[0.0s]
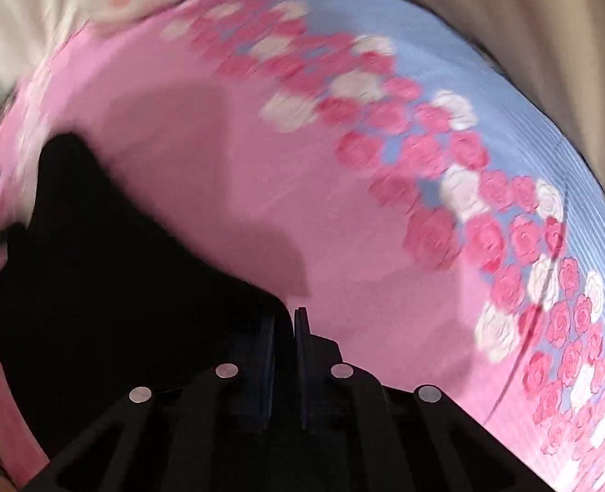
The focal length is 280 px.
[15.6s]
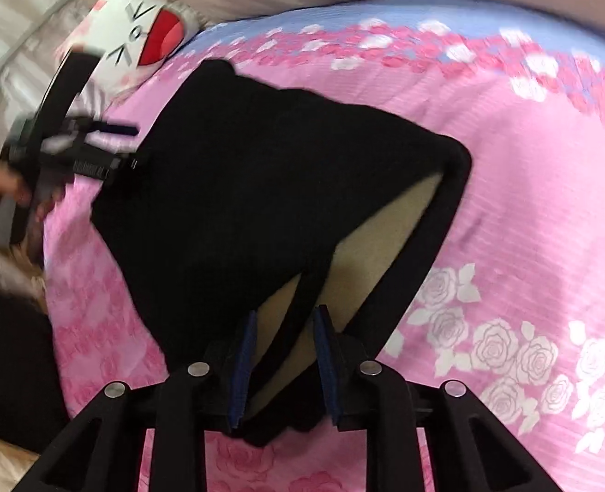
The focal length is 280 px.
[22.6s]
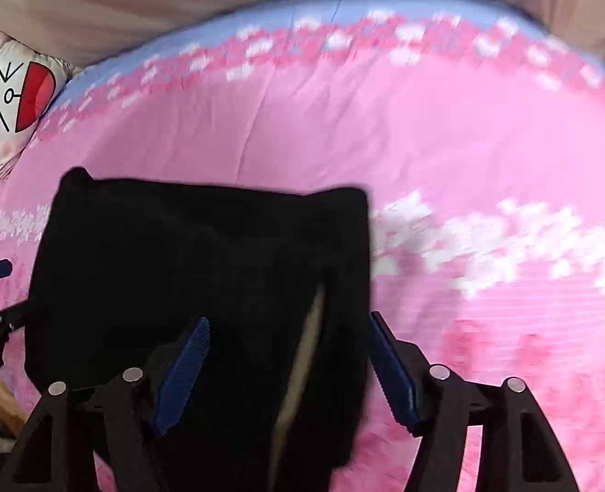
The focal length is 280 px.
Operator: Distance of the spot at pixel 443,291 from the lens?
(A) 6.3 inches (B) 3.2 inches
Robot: A
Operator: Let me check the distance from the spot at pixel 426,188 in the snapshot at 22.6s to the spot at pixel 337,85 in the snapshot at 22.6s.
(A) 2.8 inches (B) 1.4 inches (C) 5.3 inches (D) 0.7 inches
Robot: C
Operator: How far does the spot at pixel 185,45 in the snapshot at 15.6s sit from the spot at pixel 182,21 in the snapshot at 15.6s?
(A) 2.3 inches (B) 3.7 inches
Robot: B
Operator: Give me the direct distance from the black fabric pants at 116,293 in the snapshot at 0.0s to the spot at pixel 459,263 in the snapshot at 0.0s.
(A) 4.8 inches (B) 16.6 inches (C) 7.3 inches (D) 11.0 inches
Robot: C
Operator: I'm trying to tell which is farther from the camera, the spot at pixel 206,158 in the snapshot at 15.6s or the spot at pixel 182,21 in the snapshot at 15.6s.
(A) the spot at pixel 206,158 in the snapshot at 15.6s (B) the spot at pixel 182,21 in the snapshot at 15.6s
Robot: B
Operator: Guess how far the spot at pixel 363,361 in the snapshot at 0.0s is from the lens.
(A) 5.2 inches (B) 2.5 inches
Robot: A
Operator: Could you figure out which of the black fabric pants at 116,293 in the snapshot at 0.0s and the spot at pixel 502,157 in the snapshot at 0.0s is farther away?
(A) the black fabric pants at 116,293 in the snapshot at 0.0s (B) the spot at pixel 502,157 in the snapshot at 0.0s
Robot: B
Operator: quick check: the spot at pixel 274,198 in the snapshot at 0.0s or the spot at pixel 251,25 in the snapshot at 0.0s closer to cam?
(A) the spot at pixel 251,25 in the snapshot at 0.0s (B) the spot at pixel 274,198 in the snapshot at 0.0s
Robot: B
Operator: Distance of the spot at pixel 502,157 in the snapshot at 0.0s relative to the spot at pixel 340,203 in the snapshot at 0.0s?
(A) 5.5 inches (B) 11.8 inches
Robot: A
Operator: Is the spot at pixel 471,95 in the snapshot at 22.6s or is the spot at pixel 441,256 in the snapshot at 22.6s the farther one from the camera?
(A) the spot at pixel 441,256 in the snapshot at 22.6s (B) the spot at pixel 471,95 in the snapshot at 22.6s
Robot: B
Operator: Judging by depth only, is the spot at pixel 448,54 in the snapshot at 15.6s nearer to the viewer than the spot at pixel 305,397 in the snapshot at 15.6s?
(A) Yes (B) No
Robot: B
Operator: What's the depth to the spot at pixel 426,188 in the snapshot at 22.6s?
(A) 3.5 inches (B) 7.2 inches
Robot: B
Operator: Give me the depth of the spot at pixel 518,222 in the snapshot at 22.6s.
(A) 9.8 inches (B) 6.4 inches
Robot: B
